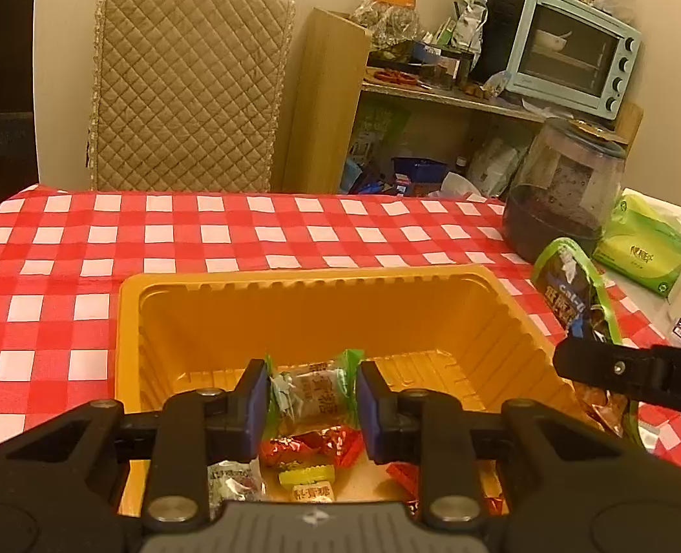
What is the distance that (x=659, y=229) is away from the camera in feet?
1.80

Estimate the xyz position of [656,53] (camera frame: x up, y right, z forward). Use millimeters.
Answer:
(628, 934, 1071)

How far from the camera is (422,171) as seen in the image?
128.4 centimetres

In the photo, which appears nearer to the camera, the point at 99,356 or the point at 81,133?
the point at 99,356

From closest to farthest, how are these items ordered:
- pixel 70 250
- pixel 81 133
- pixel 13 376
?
pixel 13 376
pixel 70 250
pixel 81 133

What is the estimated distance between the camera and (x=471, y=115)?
1.37 metres

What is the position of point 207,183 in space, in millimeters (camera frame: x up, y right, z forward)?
(219, -313, 1087)

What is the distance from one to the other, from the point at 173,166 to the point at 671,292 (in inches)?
39.77

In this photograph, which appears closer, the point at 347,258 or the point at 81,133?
the point at 347,258

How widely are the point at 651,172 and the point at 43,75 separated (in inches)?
67.60

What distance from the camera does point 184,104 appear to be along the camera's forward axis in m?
0.97

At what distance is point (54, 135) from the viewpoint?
44.19 inches

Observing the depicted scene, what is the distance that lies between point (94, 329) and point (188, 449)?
29.0 cm

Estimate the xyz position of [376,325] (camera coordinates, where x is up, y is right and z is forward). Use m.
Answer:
(-0.036, 0.027, 0.355)

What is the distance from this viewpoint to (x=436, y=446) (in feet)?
0.27

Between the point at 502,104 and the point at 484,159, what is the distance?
28.7cm

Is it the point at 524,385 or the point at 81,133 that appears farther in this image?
the point at 81,133

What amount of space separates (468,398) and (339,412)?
0.24 meters

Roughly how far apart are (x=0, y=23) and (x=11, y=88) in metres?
0.42

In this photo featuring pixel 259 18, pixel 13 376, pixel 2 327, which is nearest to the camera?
pixel 13 376

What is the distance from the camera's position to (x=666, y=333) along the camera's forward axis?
447 mm

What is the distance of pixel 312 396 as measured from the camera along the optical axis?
14.0 cm

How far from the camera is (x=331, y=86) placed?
3.393ft
